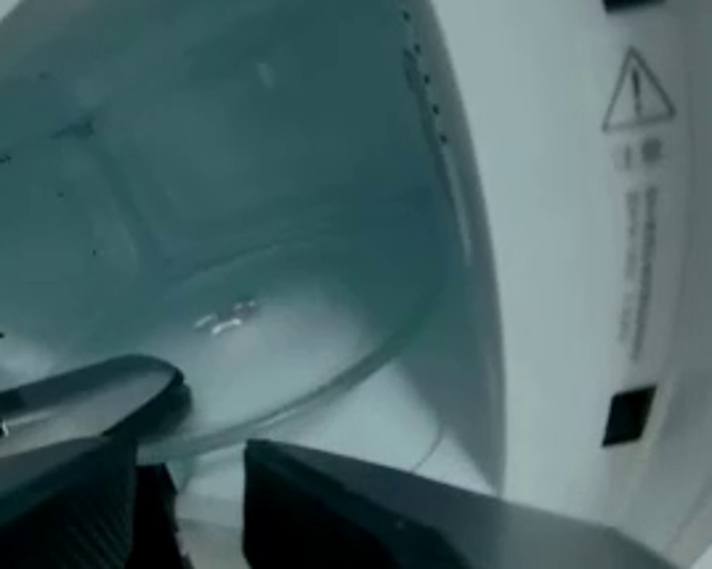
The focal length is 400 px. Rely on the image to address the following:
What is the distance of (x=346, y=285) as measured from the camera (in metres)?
0.261

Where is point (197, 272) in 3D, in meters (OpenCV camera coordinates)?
(-0.136, -0.009, 0.336)

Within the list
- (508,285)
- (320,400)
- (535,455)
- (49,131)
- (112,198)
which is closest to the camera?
(508,285)

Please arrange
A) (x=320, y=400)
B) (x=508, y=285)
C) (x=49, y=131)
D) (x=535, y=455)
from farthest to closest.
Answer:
(x=49, y=131) > (x=320, y=400) > (x=535, y=455) > (x=508, y=285)

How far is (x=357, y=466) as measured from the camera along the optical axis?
3.62 inches

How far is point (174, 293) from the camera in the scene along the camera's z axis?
317 mm

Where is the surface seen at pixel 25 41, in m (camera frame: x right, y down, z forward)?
(-0.079, -0.063, 0.067)

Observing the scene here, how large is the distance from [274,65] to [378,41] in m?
0.079

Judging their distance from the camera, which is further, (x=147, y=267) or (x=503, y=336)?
(x=147, y=267)

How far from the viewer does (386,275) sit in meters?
0.257

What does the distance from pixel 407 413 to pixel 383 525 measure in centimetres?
11.0

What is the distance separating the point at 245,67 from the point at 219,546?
0.314m

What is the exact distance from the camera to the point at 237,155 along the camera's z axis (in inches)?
12.71

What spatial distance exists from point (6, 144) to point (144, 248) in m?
0.175

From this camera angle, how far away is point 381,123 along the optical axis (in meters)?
0.298

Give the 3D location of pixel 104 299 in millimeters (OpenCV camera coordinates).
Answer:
(-221, 18, 314)

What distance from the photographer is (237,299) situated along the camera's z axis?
0.932ft

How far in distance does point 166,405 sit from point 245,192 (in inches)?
9.35

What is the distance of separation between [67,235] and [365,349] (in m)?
0.268

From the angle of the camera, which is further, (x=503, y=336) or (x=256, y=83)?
(x=256, y=83)

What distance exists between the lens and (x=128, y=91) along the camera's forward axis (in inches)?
11.20

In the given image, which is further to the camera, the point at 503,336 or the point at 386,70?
the point at 386,70

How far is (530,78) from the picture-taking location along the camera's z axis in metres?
0.061
